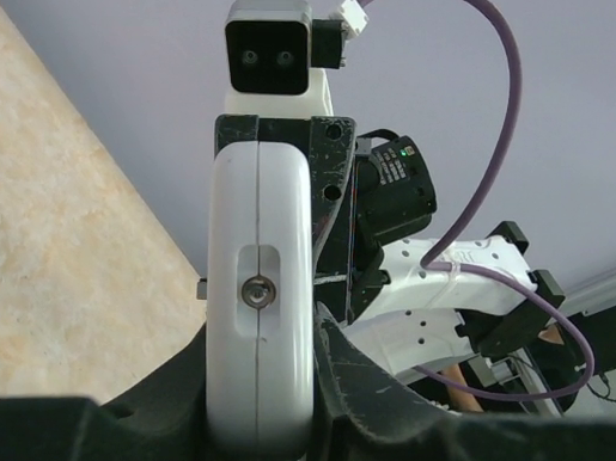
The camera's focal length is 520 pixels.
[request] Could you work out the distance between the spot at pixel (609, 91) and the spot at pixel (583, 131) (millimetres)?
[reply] 63
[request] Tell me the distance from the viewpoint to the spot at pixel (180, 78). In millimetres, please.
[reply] 792
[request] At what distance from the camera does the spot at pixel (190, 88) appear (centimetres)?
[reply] 79.8
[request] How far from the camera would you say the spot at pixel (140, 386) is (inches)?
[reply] 3.3
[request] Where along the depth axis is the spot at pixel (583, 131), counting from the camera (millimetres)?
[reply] 799
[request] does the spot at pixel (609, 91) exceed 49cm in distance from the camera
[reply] yes
